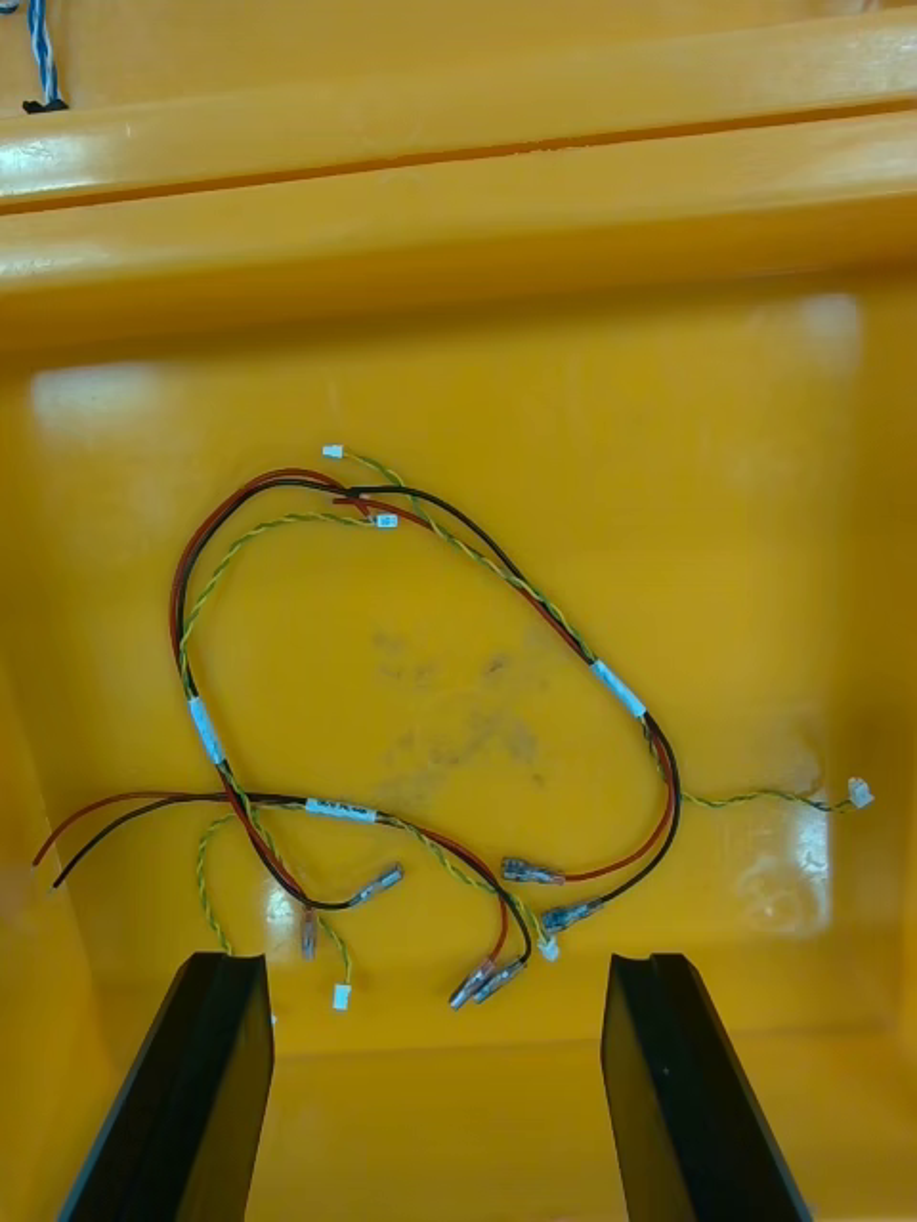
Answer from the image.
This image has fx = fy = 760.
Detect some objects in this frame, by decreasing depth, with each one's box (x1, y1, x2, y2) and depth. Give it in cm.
red black cable harness: [34, 468, 682, 964]; 22.7 cm
yellow plastic bin: [0, 0, 917, 1222]; 21.0 cm

